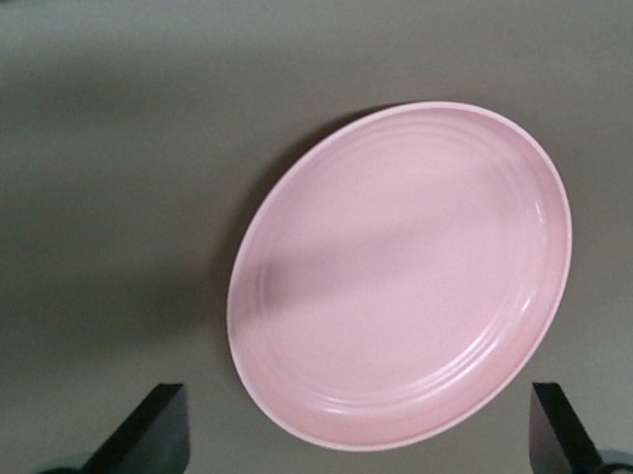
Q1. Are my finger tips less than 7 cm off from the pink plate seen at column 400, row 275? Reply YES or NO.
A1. NO.

